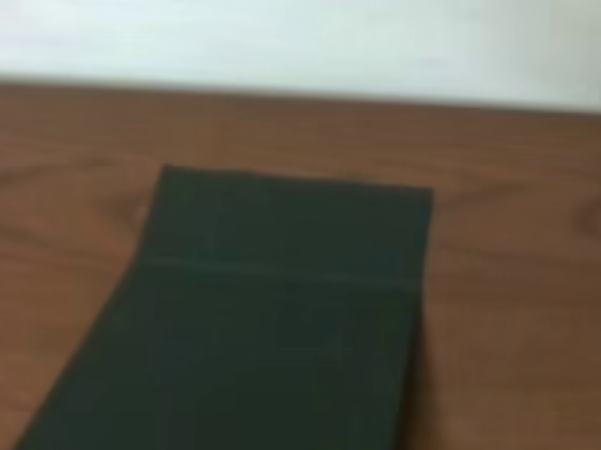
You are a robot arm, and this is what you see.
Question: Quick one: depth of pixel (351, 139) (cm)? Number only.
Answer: 64.1

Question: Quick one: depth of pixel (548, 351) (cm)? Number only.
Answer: 53.4

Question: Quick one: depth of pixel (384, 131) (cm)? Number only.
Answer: 64.1

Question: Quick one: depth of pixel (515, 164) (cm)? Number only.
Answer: 60.6

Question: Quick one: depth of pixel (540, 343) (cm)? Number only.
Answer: 53.7

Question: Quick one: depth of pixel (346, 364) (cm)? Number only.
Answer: 52.0

